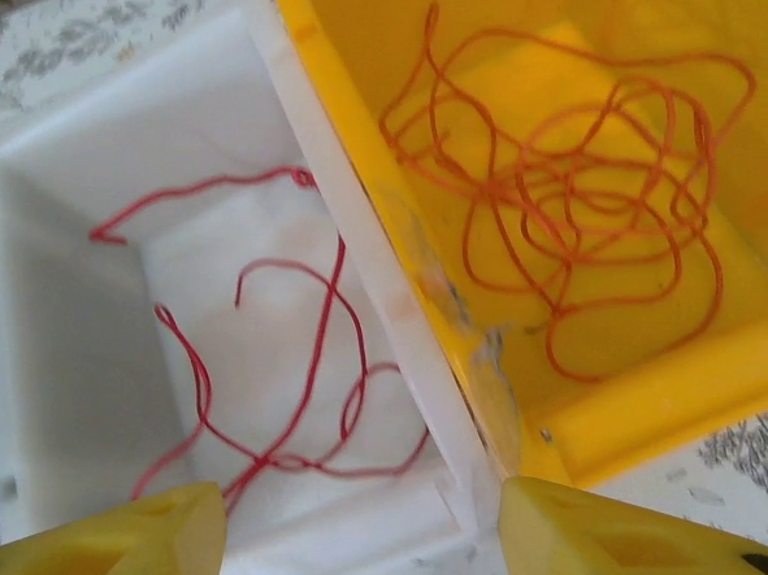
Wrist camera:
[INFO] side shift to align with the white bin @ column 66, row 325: Left by 4 in.
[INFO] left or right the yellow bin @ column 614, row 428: Right.
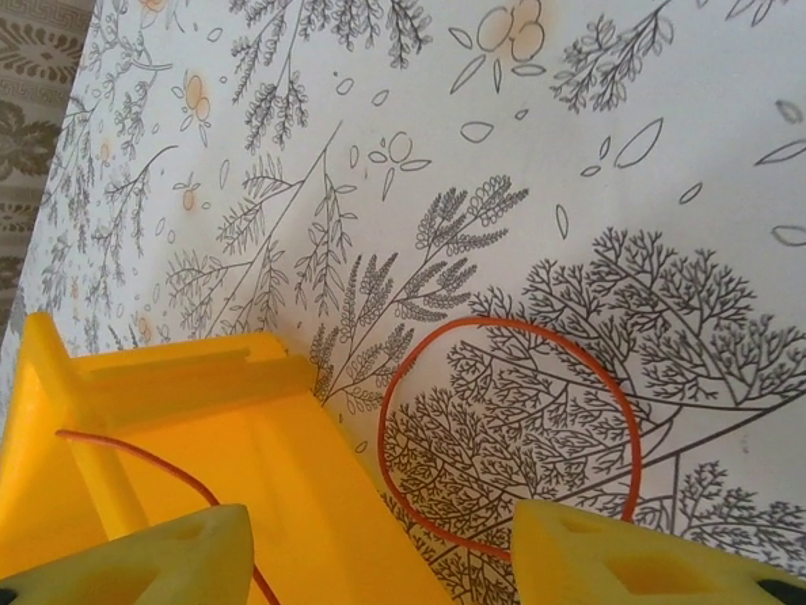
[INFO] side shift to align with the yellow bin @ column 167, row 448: Left by 2 in.
